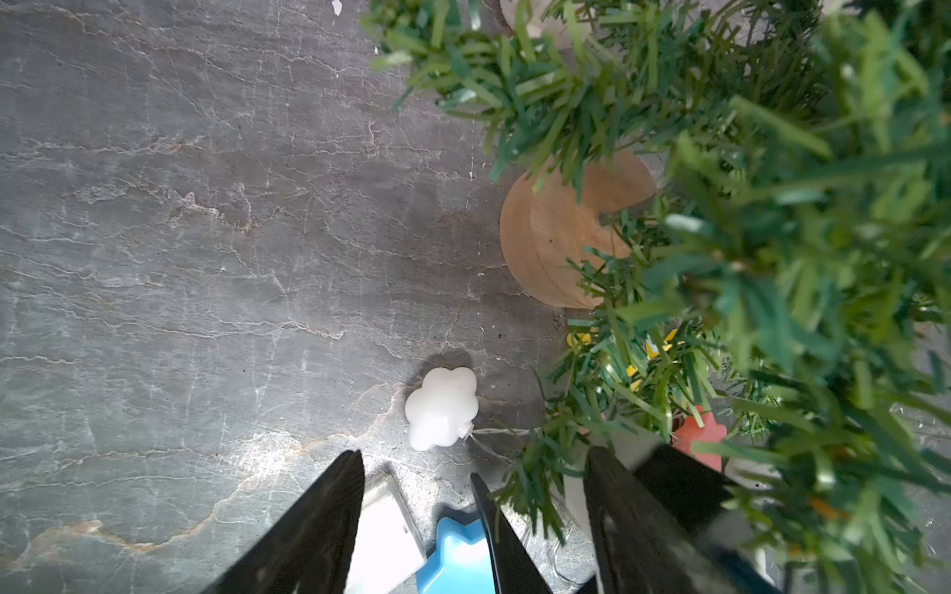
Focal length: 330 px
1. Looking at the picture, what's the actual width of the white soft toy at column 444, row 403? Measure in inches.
1.9 inches
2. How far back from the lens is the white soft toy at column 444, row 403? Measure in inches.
8.4 inches
